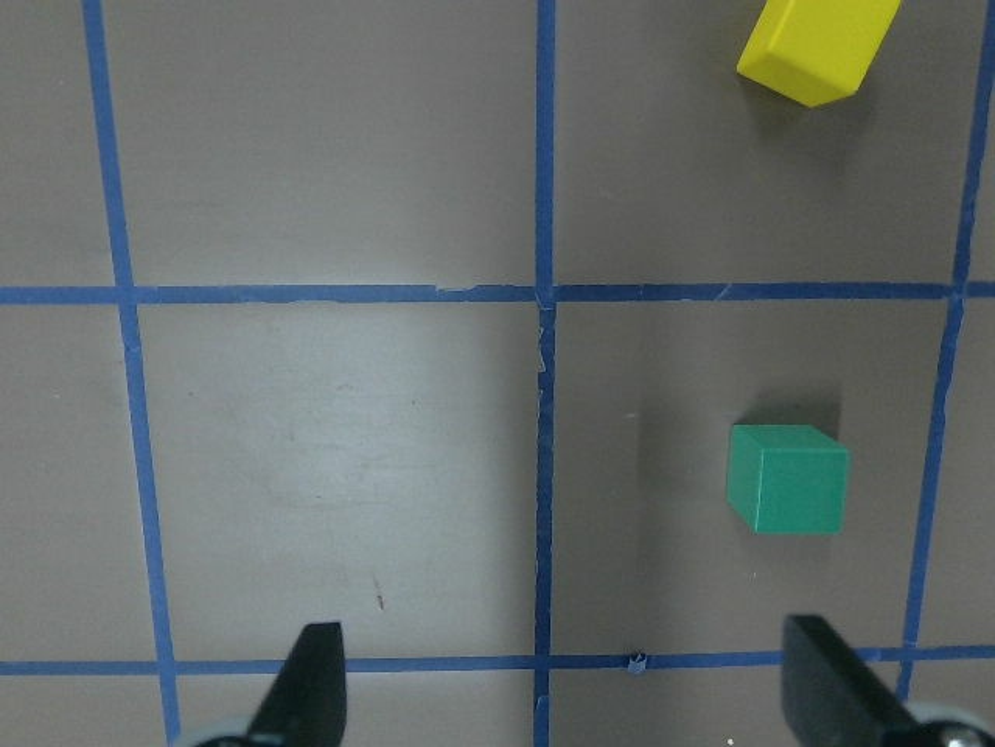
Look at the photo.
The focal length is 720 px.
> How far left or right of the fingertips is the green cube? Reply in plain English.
Compared with the fingertips, the green cube sits off to the side by 14.0 centimeters to the right.
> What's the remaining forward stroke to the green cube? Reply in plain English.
The green cube lies ahead of the gripper tips, along the gripper axis, by 23.1 centimeters.
